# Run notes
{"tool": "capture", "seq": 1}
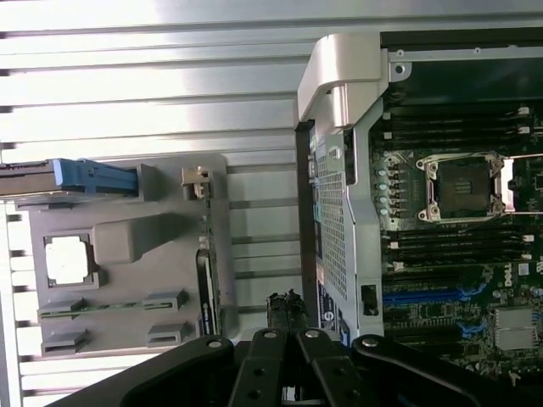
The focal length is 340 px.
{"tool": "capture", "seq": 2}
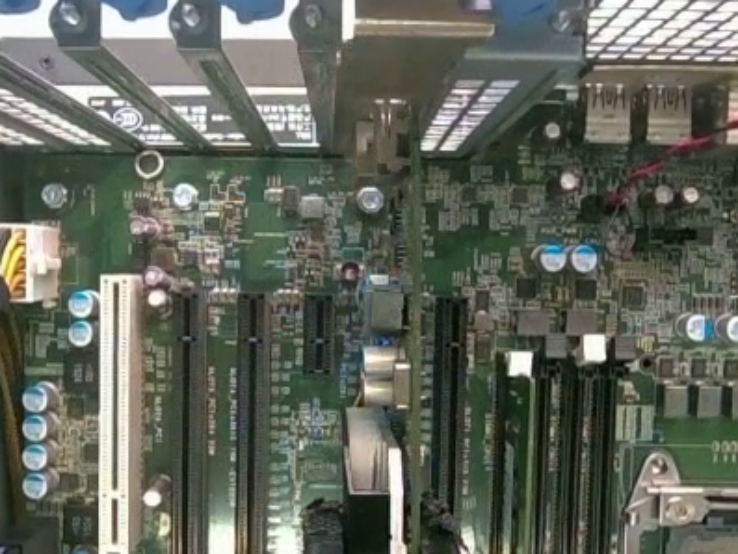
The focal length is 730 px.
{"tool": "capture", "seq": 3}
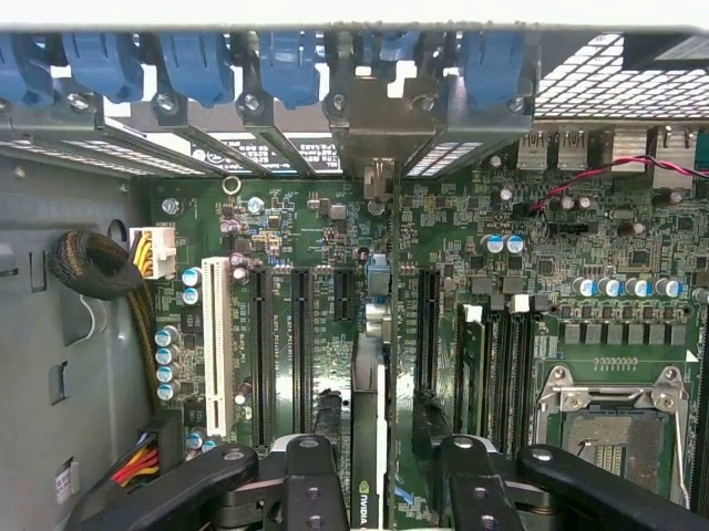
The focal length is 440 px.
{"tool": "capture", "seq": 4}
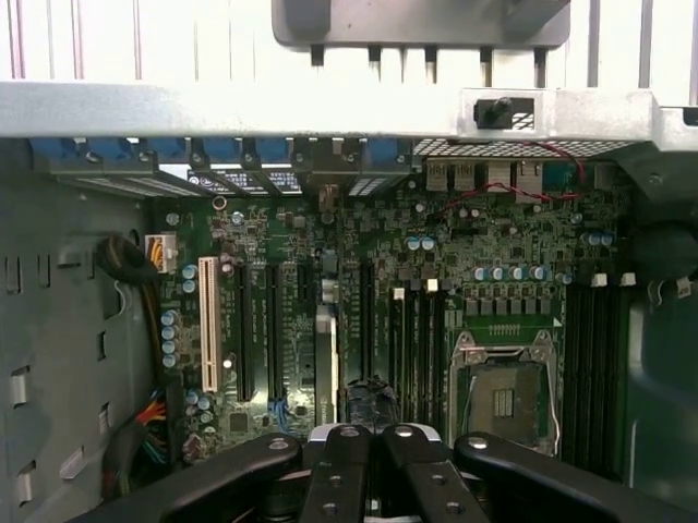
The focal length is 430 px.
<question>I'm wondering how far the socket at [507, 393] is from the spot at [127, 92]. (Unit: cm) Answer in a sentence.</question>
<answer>The real-world distance between the spot at [127, 92] and the socket at [507, 393] is approximately 28.3 centimetres.</answer>
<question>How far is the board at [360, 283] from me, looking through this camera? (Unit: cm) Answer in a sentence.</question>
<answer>Relative to the camera, the board at [360, 283] sits at a depth of 28.6 centimetres.</answer>
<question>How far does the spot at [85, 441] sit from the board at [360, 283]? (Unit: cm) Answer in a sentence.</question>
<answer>The real-world distance between the board at [360, 283] and the spot at [85, 441] is approximately 17.4 centimetres.</answer>
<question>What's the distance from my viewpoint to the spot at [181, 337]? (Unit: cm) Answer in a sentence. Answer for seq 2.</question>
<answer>The spot at [181, 337] lies at roughly 22.7 centimetres from the camera.</answer>
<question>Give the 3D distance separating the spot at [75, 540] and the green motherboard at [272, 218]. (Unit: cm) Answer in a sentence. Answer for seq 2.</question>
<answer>The segment joining the spot at [75, 540] and the green motherboard at [272, 218] has a length of 12.1 centimetres.</answer>
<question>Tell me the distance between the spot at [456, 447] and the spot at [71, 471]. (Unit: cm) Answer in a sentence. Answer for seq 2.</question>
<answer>The 3D distance between the spot at [456, 447] and the spot at [71, 471] comes to 12.3 centimetres.</answer>
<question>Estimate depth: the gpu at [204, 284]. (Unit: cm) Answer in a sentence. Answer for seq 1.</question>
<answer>The estimated depth of the gpu at [204, 284] from the camera is 29.3 centimetres.</answer>
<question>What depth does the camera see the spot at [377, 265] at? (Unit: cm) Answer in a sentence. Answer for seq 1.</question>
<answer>Relative to the camera, the spot at [377, 265] sits at a depth of 20.9 centimetres.</answer>
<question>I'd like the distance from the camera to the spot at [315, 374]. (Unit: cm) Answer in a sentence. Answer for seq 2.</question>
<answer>Measured from the camera, the spot at [315, 374] is 22.9 centimetres away.</answer>
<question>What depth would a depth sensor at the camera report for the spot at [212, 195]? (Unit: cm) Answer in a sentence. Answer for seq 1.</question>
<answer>Measured from the camera, the spot at [212, 195] is 32.9 centimetres away.</answer>
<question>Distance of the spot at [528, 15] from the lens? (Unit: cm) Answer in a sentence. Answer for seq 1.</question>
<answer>The z-distance from the camera to the spot at [528, 15] is 37.3 centimetres.</answer>
